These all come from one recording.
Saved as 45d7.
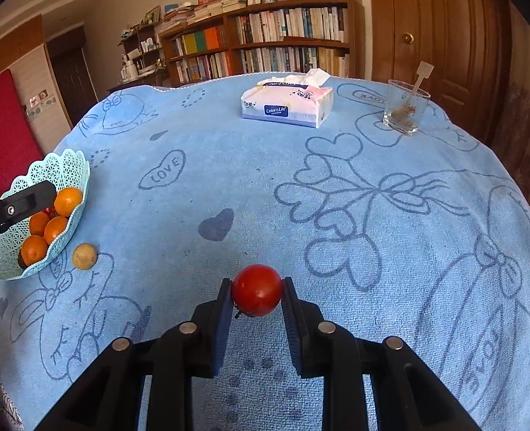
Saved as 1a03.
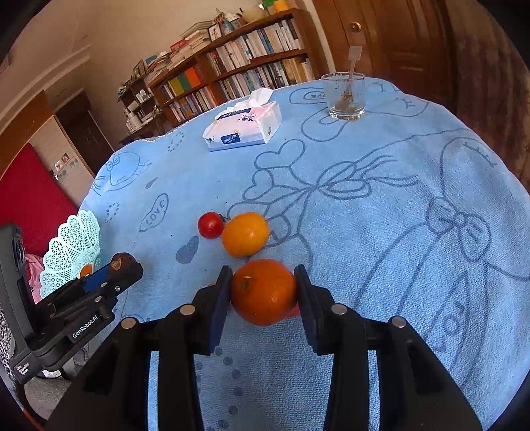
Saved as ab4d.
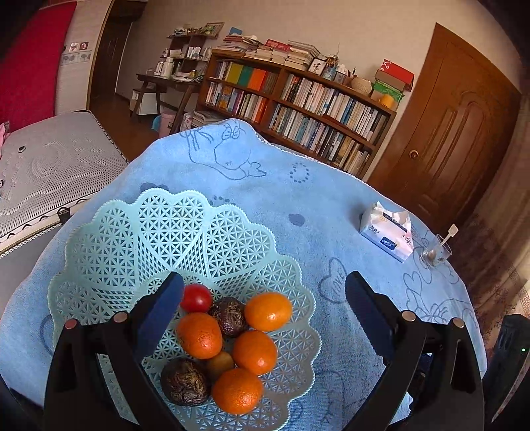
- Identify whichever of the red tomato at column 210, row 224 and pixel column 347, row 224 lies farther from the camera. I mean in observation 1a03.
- The red tomato at column 210, row 224
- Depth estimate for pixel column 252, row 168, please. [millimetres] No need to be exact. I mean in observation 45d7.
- Around 247 millimetres
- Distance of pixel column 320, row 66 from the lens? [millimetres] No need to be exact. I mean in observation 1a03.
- Around 915 millimetres
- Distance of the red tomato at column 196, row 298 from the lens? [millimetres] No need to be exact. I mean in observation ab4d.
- Around 151 millimetres
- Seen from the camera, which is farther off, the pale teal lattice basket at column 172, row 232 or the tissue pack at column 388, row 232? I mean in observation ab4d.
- The tissue pack
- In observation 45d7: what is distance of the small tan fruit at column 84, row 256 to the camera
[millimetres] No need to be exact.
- Around 161 millimetres
